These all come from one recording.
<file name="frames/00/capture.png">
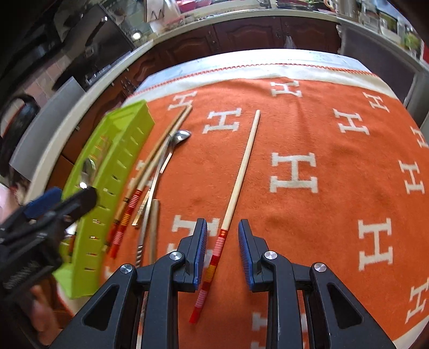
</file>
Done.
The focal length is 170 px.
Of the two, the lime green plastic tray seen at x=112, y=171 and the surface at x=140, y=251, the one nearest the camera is the surface at x=140, y=251.
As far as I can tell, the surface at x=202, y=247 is 98 mm from the camera.
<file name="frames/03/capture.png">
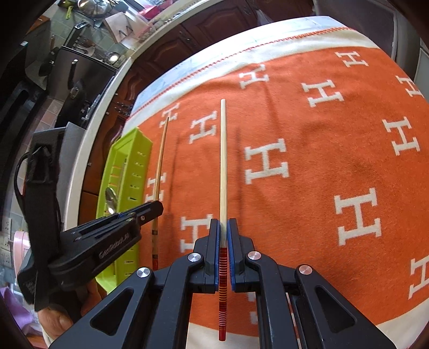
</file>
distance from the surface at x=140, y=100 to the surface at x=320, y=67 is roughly 490 mm
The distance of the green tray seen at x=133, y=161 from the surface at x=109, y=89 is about 554 mm.
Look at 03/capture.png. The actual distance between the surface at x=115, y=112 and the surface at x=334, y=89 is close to 728 mm.
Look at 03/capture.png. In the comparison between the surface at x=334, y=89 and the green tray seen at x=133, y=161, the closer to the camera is the surface at x=334, y=89.
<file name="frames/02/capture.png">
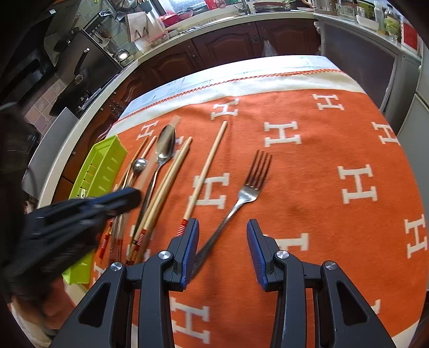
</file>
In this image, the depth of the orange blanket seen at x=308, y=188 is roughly 155 mm.
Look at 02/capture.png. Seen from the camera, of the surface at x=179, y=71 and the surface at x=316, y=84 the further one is the surface at x=179, y=71.
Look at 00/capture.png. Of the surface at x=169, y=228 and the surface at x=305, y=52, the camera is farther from the surface at x=305, y=52.
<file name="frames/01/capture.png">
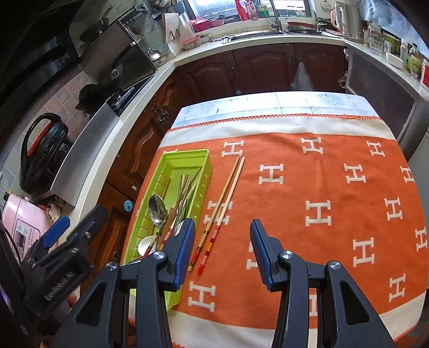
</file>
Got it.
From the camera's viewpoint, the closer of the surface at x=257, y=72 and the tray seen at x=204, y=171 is the tray seen at x=204, y=171.
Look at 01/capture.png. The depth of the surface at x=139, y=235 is 281 mm.
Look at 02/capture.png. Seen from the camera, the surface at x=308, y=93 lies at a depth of 220 mm.
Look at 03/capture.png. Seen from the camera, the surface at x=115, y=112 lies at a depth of 540 mm.
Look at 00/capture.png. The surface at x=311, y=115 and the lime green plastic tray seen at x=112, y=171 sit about 262 mm from each other.
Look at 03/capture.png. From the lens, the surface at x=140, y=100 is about 432 mm away.
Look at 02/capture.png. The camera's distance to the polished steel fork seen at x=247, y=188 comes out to 178 mm.
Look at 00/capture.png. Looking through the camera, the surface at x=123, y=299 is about 47 mm away.
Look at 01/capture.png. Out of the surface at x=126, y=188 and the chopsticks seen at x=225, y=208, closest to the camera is the chopsticks seen at x=225, y=208.
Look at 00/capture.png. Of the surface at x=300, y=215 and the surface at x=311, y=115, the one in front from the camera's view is the surface at x=300, y=215.
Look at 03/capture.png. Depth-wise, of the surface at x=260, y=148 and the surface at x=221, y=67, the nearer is the surface at x=260, y=148.
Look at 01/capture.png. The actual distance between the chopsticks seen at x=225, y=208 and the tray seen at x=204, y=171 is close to 78 mm.
